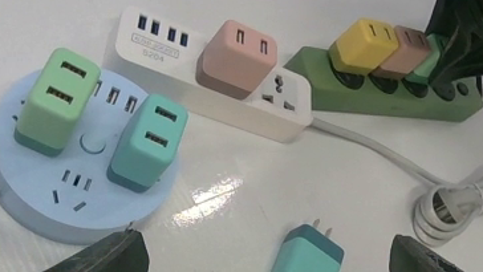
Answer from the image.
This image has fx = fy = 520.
For the slowest grab of the white power strip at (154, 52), should the gripper parked at the right or left edge of the picture be used?
Right.
Picture a shutter sliding up over the image from the bottom. Which gets covered first: the teal plug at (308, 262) or the white power strip?
The teal plug.
After trading the spots of the white power strip and the yellow cube at (361, 49), which way would the white power strip have moved in the picture, right or left?
Right.
If I flick the yellow cube at (361, 49) sideways toward whichever left-or-right border of the image is farthest, does it go right or left?
Left.
If the items were numbered upward starting from the bottom of the picture, which of the white power strip or the teal plug gets the smaller number?
The teal plug.
